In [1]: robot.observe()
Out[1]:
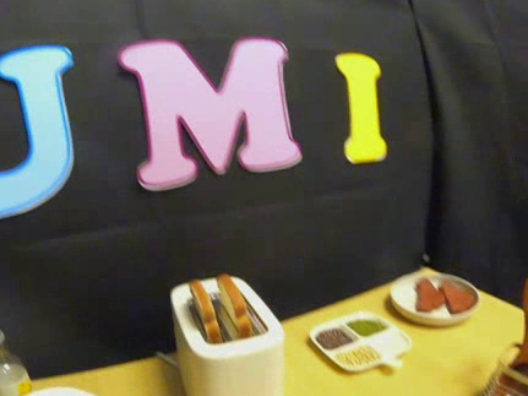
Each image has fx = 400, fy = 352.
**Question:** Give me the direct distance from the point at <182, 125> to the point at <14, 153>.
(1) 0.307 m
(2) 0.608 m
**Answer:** (1) 0.307 m

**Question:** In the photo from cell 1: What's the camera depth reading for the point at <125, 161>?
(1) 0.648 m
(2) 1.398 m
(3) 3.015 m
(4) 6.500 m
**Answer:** (1) 0.648 m

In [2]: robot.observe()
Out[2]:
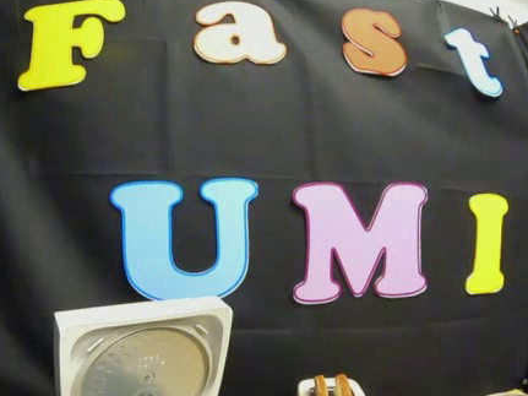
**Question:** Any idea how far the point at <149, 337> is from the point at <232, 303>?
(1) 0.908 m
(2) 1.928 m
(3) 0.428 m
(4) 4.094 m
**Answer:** (3) 0.428 m

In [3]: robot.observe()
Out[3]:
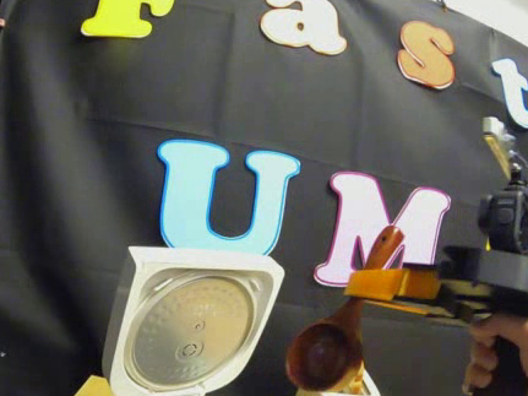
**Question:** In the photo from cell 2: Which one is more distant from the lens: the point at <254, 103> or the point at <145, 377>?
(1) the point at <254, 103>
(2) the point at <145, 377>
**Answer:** (1) the point at <254, 103>

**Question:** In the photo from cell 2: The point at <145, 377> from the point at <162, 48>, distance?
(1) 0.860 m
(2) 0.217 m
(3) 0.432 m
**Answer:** (1) 0.860 m

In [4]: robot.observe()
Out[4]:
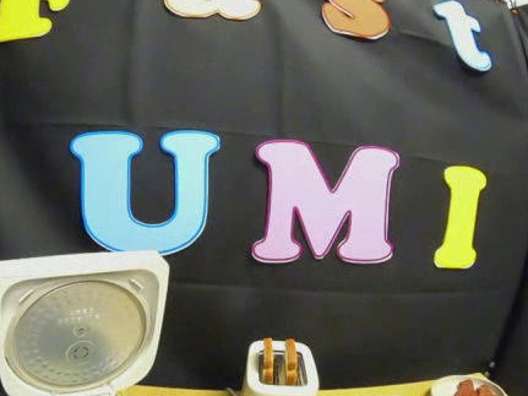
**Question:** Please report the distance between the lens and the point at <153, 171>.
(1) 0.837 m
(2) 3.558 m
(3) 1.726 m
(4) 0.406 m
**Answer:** (1) 0.837 m

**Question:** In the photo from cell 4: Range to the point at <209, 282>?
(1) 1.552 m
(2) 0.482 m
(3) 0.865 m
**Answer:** (3) 0.865 m

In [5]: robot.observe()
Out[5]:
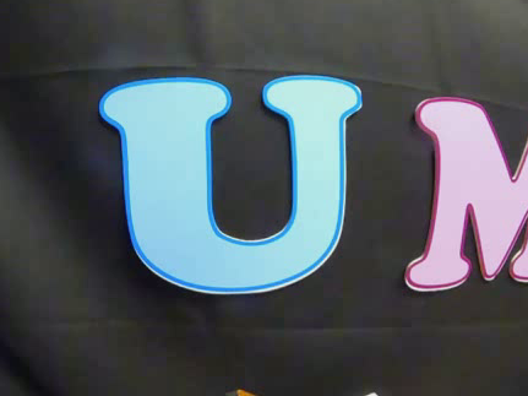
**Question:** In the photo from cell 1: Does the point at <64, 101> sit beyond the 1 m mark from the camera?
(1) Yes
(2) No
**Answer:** (2) No

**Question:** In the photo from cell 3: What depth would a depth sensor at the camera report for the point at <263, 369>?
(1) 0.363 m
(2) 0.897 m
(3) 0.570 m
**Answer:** (2) 0.897 m

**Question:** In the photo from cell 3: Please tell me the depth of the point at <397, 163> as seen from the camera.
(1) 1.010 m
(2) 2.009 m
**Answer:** (1) 1.010 m

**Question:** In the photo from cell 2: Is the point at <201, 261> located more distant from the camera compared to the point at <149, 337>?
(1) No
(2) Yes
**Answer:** (2) Yes

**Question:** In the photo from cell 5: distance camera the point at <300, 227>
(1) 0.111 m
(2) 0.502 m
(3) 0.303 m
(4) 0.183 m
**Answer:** (2) 0.502 m

